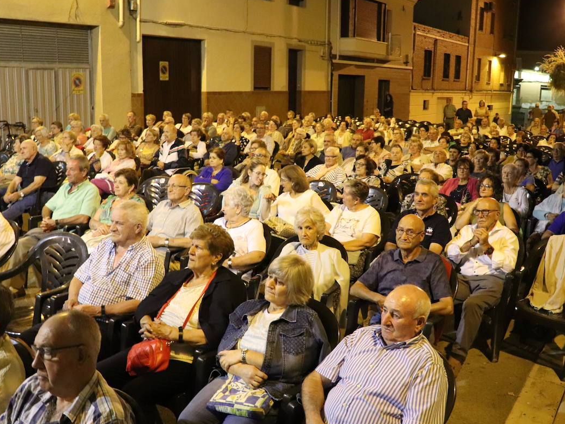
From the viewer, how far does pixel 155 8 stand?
618 inches

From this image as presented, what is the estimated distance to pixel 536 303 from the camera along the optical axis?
15.3 feet

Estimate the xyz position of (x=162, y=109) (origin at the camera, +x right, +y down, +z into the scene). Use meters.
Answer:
(-3.28, -2.80, 16.95)

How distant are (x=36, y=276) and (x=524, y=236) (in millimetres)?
5062

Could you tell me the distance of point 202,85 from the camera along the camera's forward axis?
17702mm

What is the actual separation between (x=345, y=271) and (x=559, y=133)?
38.9ft

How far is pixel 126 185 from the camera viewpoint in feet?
18.6

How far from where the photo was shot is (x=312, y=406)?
2.85 m

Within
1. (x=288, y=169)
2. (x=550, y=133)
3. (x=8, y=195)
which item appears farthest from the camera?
(x=550, y=133)

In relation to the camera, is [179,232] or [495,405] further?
[179,232]

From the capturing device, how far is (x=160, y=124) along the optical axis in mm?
13631

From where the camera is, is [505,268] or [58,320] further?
[505,268]

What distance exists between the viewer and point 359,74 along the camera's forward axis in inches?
999

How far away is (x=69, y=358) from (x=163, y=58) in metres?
15.3

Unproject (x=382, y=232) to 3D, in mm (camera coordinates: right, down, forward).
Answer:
(982, 205, 6095)

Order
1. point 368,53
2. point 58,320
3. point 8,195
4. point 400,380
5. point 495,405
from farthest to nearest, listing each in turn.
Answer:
point 368,53
point 8,195
point 495,405
point 400,380
point 58,320

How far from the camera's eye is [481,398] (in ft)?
13.4

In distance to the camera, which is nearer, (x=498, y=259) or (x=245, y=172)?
(x=498, y=259)

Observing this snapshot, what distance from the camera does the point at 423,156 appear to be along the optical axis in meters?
9.47

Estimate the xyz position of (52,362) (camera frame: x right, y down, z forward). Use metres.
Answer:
(-0.81, 0.53, 2.17)

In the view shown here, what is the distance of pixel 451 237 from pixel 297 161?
4839mm

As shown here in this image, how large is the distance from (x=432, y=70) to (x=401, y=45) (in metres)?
4.09

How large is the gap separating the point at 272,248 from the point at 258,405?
2.66 meters
